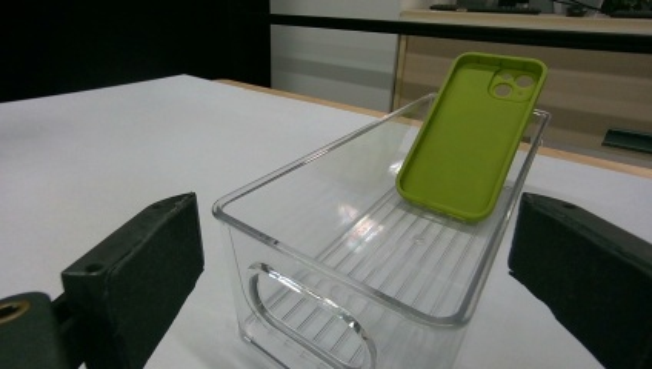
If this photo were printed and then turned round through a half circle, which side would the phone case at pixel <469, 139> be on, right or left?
left
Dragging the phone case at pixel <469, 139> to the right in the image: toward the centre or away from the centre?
away from the centre
